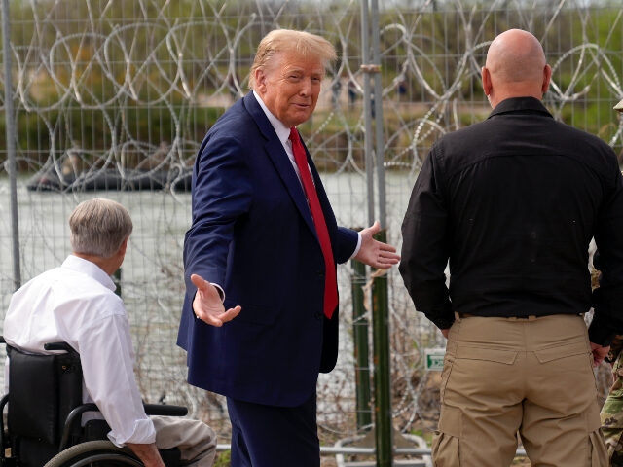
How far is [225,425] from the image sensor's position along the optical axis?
35.1 ft

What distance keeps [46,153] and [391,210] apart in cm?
204

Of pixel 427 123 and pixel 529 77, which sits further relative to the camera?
pixel 427 123

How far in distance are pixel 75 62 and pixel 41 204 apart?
0.97m

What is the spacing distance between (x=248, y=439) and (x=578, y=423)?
3.59ft

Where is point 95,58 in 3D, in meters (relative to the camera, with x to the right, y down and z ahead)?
(-1.18, -0.96, 10.24)

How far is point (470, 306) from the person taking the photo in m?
6.26

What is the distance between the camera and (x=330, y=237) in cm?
669

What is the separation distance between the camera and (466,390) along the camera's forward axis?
20.5 feet

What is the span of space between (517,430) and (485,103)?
3.64 metres

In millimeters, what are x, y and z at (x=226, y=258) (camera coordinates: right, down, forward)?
(-256, 75, 5613)

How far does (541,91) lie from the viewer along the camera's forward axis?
6344 millimetres

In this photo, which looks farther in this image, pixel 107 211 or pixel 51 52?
pixel 51 52

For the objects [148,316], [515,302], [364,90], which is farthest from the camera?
[148,316]

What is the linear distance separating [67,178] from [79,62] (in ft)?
2.18

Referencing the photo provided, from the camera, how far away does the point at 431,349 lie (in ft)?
30.0

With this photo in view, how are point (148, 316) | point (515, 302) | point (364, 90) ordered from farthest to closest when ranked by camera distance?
point (148, 316), point (364, 90), point (515, 302)

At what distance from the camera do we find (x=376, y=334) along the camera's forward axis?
9.00 m

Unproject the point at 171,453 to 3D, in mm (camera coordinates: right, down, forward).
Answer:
(-526, 831, 7027)

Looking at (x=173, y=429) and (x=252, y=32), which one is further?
(x=252, y=32)

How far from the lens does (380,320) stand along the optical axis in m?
8.93

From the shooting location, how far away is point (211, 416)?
1074 cm

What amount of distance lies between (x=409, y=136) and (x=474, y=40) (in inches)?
25.6
